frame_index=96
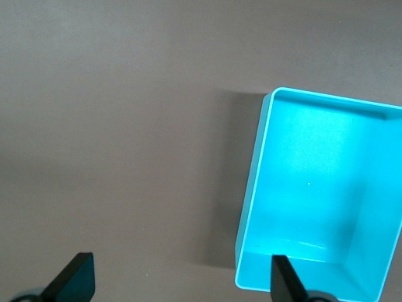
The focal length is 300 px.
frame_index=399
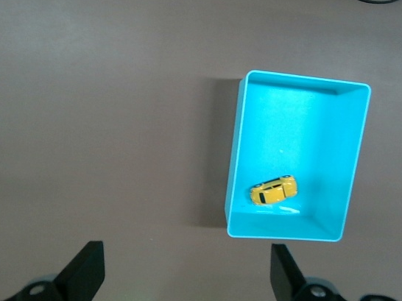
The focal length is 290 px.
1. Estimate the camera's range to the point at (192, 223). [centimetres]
65.9
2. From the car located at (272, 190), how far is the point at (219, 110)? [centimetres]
20.9
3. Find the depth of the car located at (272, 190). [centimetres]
62.0
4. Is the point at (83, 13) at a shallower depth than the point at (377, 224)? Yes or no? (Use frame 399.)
Yes
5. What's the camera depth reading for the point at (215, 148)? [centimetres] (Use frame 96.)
54.0
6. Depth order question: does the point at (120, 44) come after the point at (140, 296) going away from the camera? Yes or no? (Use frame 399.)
No
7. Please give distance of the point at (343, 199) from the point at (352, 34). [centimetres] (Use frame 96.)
29.2
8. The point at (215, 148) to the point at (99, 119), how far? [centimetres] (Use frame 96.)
21.0
